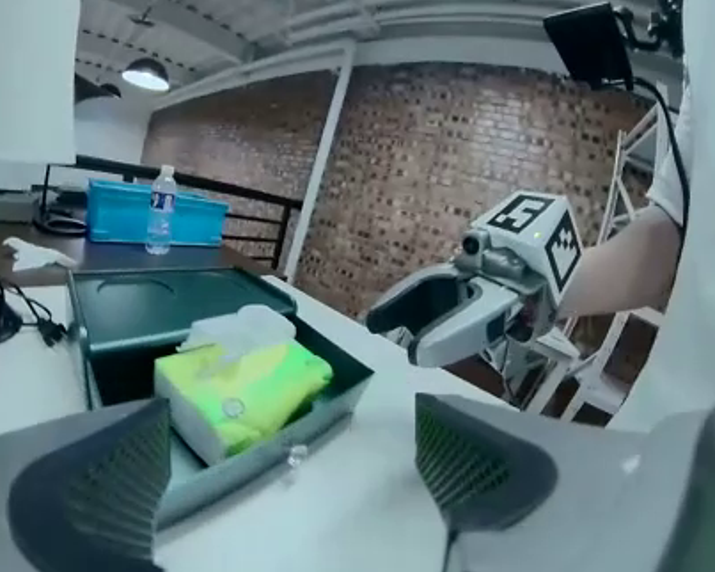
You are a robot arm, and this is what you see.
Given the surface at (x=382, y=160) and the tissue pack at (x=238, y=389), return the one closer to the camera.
the tissue pack at (x=238, y=389)
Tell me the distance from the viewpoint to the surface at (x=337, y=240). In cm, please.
around 244.8 cm
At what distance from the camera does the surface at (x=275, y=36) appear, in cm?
around 252.4 cm
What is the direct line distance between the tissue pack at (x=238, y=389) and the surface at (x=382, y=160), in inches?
around 92.2 in
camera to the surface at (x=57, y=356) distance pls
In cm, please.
around 16.0 cm
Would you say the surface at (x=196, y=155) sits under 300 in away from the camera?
yes
